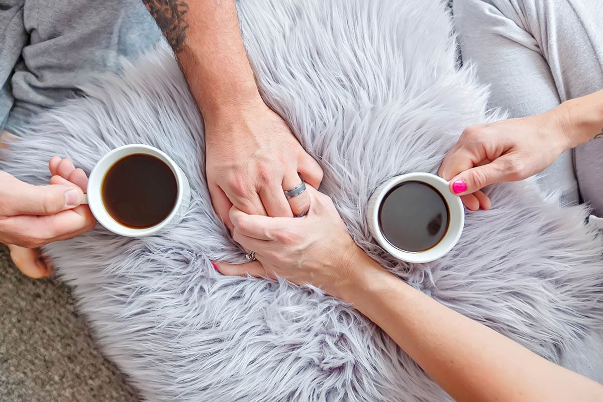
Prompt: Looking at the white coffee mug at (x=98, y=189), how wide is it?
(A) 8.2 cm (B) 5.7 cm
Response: A

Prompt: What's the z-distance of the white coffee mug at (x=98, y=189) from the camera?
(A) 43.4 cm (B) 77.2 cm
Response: A

